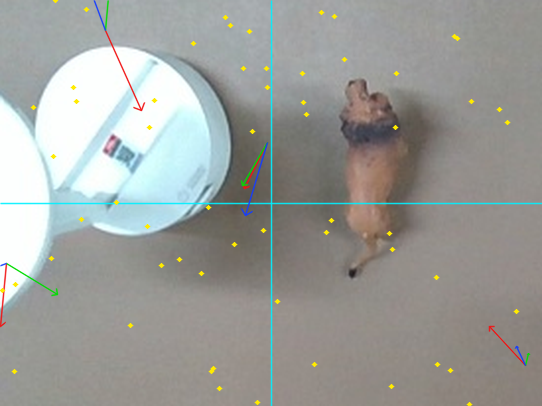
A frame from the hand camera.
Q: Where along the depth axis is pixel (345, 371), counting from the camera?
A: Pixel (345, 371) has a depth from the camera of 52.8cm.
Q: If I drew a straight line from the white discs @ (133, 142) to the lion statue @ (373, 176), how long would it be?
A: Straight-line distance, the white discs @ (133, 142) to the lion statue @ (373, 176): 15.9cm.
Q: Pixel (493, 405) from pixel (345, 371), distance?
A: The 3D distance between pixel (493, 405) and pixel (345, 371) comes to 10.6cm.
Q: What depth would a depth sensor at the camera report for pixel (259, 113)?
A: Pixel (259, 113) has a depth from the camera of 52.3cm.
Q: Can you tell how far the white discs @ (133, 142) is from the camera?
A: The white discs @ (133, 142) lie at roughly 51.3cm from the camera.
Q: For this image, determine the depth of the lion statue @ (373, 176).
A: From the viewpoint of this photo, the lion statue @ (373, 176) is 45.2cm away.
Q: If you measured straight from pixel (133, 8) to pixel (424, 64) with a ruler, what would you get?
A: The estimated distance from pixel (424, 64) to pixel (133, 8) is 19.4cm.
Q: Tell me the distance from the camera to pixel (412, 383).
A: Pixel (412, 383) lies at roughly 51.4cm from the camera.
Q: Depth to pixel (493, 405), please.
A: As far as I can tell, pixel (493, 405) is 49.9cm from the camera.
